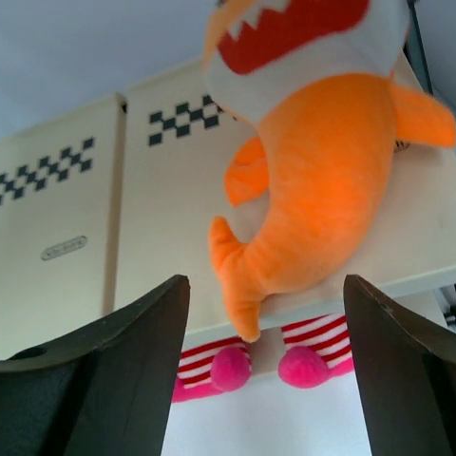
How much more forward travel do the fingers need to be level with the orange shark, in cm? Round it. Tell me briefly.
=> Roughly 9 cm ahead of the tips.
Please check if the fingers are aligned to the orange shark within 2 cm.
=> No.
